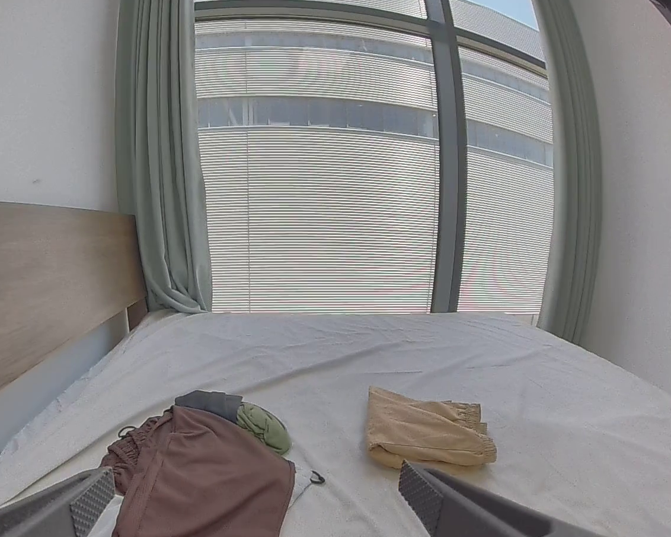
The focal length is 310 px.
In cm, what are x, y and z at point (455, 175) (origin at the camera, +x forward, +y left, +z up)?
(168.8, -66.3, 50.8)

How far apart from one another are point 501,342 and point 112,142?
1.84 meters

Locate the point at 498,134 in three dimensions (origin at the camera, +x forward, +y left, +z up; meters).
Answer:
(1.758, -0.991, 0.797)

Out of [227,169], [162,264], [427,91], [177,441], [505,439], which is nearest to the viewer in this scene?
[177,441]

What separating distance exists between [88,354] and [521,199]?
7.537 feet

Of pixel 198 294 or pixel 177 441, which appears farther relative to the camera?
pixel 198 294

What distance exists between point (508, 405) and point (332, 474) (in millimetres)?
524

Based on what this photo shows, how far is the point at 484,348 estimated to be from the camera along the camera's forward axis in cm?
116.2

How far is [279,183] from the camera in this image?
151.3cm

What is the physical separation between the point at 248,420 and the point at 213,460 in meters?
0.13

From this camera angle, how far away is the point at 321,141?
156.4 centimetres

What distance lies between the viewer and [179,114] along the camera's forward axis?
1196 millimetres

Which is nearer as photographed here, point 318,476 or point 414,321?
point 318,476

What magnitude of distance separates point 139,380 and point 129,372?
0.06m

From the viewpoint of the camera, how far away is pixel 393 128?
167.9 centimetres

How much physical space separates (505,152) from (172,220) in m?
1.88

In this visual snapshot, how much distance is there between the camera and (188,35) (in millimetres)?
1173

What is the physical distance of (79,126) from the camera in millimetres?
788

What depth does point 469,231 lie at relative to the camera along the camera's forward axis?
5.762ft

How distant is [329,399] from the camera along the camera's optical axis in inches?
27.65

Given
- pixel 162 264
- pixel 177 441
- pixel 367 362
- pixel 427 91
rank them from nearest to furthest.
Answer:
pixel 177 441
pixel 367 362
pixel 162 264
pixel 427 91

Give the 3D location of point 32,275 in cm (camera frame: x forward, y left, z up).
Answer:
(49.5, 69.6, 1.3)

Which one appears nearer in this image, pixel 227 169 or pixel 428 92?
pixel 227 169
